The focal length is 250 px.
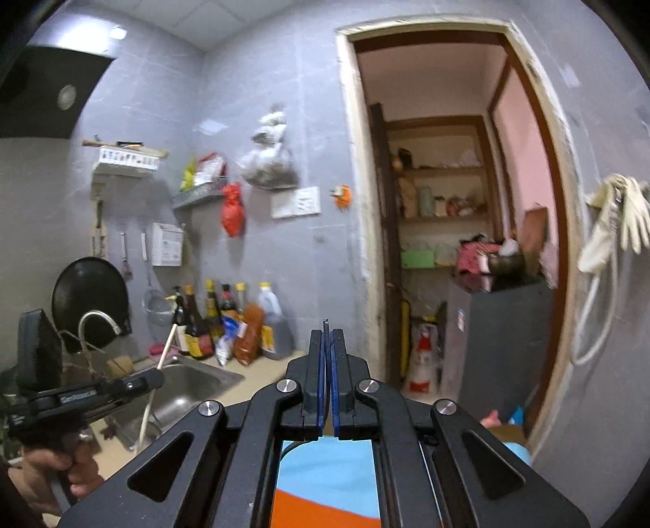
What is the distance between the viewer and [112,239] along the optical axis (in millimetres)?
646

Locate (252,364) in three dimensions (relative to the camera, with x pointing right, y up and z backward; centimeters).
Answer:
(-22.9, -30.3, -74.9)

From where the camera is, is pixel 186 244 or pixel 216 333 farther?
pixel 186 244

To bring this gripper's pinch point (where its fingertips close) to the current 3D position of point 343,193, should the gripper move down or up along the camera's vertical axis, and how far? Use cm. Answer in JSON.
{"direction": "up", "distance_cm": 26.5}

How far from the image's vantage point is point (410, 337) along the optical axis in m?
1.77

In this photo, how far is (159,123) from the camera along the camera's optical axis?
2.529ft

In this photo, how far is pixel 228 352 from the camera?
76.9 cm

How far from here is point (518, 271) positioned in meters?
0.96

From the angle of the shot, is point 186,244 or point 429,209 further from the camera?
point 429,209

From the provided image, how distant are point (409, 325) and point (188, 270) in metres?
1.51

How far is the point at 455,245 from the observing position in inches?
70.29

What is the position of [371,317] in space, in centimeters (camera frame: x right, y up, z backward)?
(15.0, -14.2, -75.7)

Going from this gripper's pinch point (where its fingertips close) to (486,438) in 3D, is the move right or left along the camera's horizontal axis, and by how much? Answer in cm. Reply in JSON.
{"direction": "right", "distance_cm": 4.6}

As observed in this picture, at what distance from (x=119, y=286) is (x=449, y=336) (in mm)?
1609

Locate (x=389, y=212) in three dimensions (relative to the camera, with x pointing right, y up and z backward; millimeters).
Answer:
(410, 363, -1465)

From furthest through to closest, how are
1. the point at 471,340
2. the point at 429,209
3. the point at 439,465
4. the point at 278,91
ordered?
the point at 429,209 > the point at 471,340 > the point at 278,91 > the point at 439,465

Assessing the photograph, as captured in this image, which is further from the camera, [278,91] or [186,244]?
[186,244]

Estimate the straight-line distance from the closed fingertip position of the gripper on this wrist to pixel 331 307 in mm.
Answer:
669

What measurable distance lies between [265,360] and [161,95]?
1.22m

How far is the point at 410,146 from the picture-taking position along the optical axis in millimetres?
1831

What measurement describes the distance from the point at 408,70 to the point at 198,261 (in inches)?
80.86

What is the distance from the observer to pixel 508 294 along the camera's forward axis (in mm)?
864

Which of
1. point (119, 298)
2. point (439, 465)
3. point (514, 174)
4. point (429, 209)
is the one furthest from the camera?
point (429, 209)

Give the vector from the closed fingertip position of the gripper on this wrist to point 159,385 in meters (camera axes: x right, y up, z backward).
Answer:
(-0.162, -0.076, -0.059)

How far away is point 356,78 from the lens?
0.68 metres

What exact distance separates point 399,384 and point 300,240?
4.483ft

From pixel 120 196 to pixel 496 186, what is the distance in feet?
7.40
